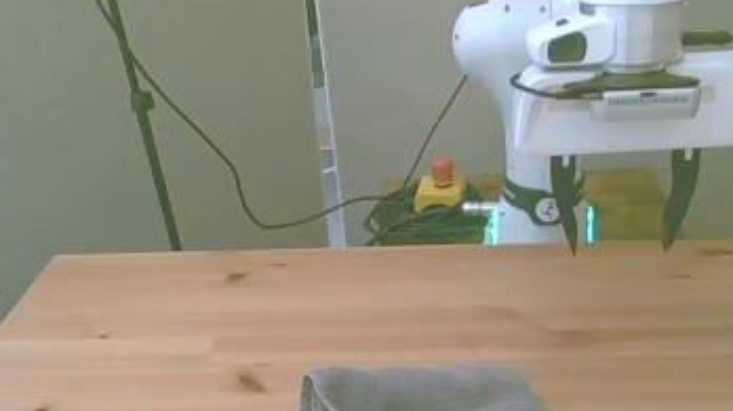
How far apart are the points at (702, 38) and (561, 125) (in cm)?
13.3
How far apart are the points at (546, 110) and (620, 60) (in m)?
0.074
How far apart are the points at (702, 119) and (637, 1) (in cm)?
12.4
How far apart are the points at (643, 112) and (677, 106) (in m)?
0.028
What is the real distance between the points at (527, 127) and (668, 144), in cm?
12.4
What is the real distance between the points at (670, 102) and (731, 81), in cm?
5.1
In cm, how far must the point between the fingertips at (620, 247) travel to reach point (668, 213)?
5.4
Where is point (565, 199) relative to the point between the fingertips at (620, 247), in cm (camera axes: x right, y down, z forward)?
-5.7, -4.1, -3.3
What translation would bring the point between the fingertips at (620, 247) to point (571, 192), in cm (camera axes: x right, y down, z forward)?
-5.2, -4.7, -3.6
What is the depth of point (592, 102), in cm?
70.1
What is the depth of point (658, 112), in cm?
70.2
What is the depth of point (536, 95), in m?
0.692
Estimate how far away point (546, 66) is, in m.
0.672
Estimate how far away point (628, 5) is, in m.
0.640
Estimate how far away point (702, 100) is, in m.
0.699
